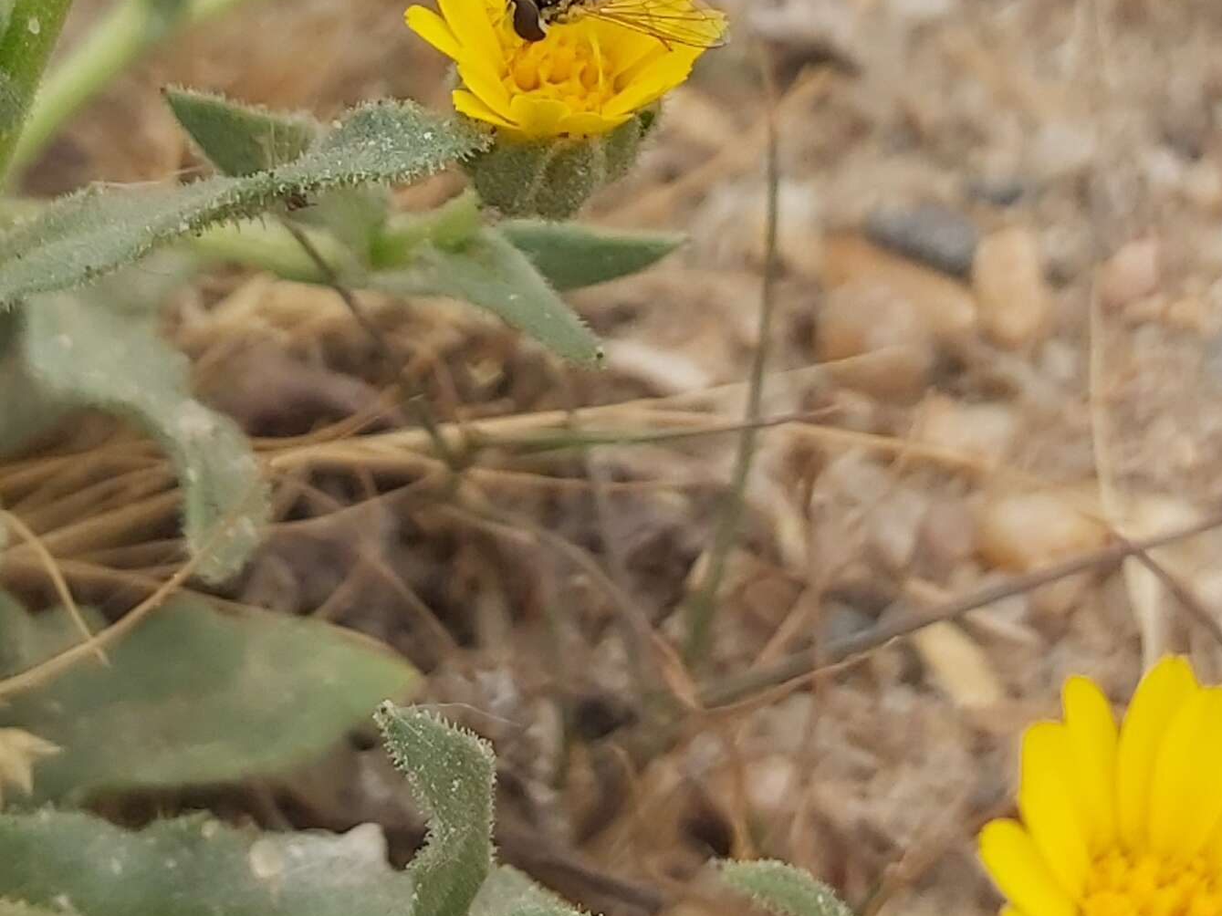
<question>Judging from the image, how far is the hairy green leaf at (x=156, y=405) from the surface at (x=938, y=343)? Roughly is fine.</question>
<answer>I get 6 cm.</answer>
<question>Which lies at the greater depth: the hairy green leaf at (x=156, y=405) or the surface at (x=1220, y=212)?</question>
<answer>The surface at (x=1220, y=212) is deeper.</answer>
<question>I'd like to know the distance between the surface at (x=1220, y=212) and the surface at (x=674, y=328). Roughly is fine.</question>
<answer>Estimated: 4 cm.</answer>
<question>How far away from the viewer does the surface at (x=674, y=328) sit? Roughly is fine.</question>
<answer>Its depth is about 21 cm.</answer>
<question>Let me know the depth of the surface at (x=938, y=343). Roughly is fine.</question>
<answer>I'd say 21 cm.</answer>
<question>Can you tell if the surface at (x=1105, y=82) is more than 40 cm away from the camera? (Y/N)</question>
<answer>N.</answer>
